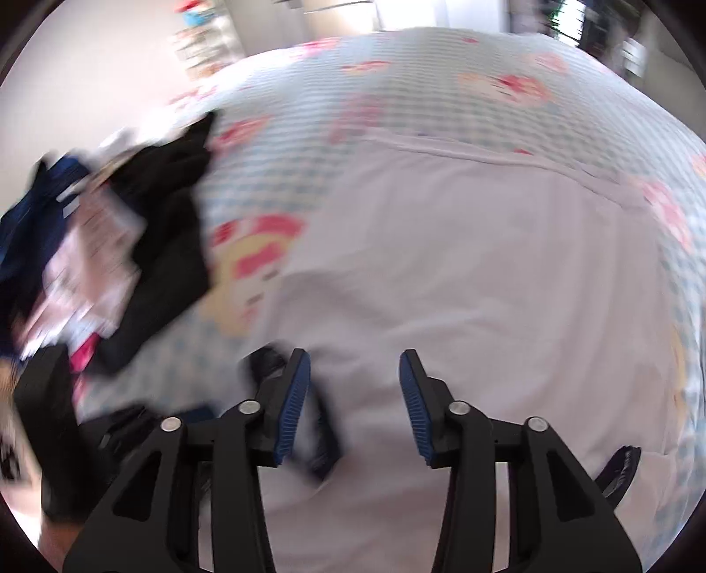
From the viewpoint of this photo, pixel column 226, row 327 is 17.6 centimetres away.
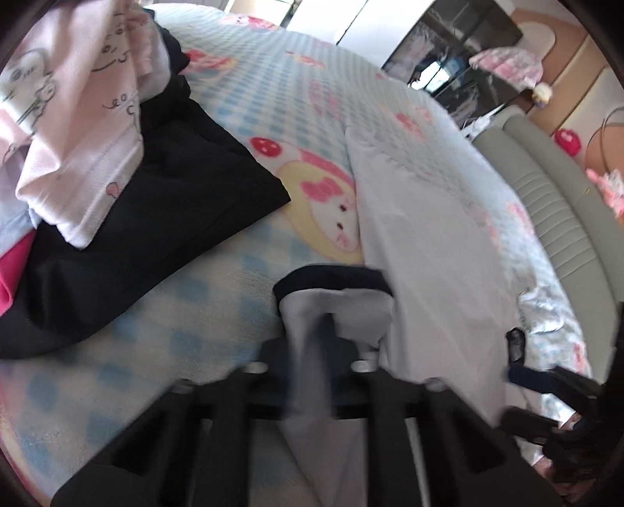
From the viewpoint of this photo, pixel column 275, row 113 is 24.8 centimetres away.
